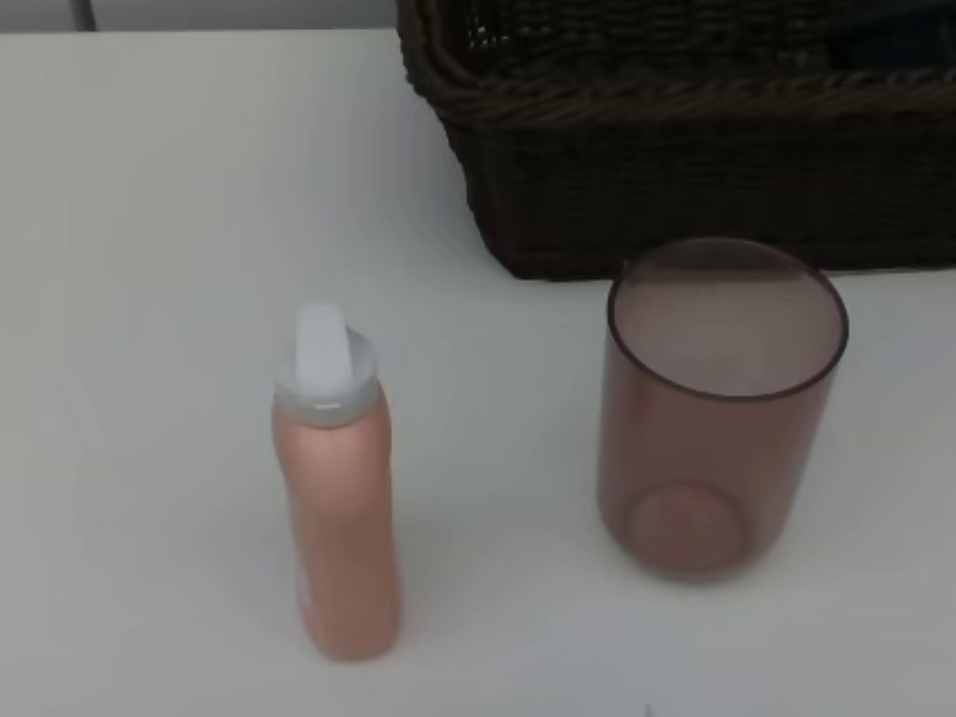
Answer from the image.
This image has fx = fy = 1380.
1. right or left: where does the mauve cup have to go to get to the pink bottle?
left
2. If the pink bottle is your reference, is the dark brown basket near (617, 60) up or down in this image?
up
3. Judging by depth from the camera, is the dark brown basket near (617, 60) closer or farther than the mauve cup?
farther
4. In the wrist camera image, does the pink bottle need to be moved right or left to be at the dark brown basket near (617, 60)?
right
